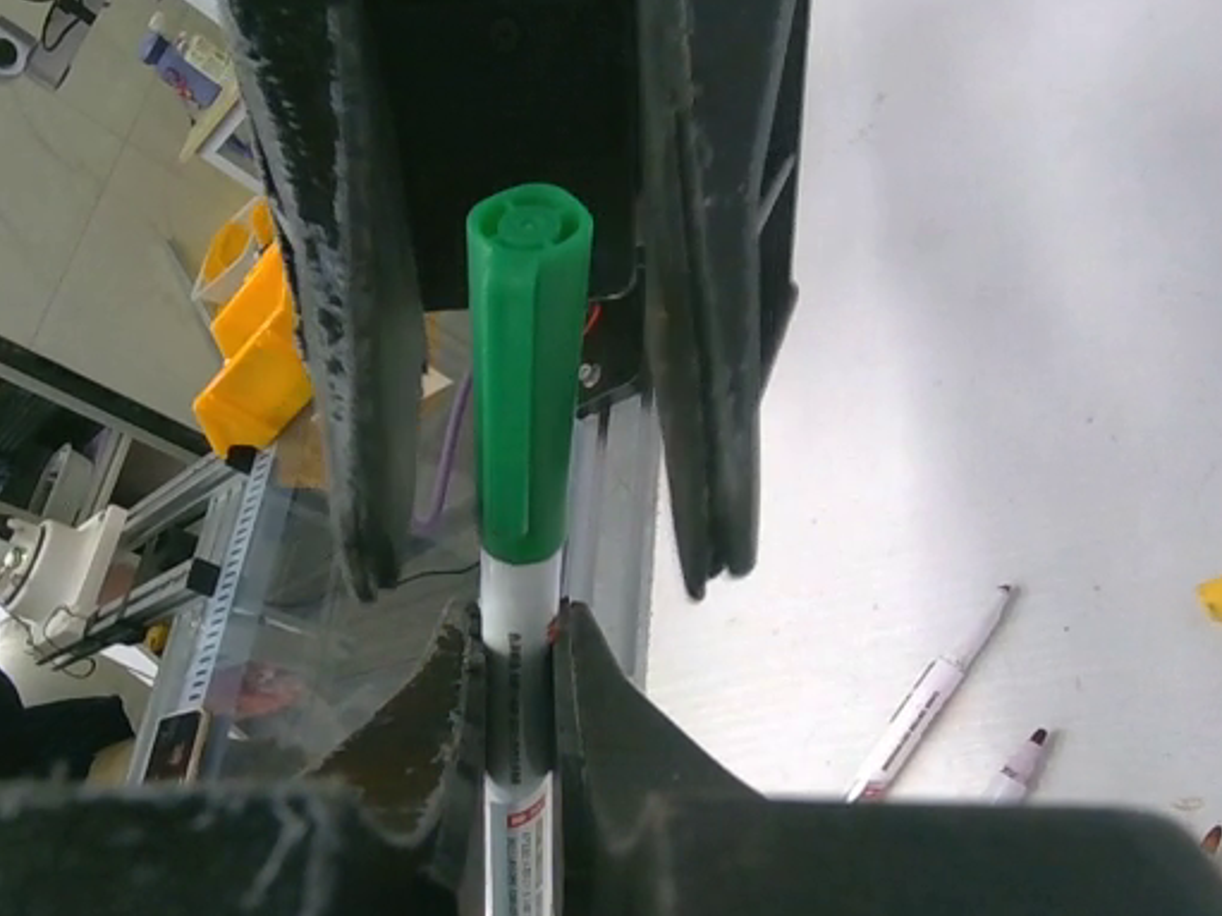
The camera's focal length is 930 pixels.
A grasp on the green cap at (527,233) requires a jaw opening of about 0.4 in.
The overall length of the green cap at (527,233) works out to 1.7 in.
The pen at (943,675) lies at a distance from the green cap at (527,233) of about 10.2 in.
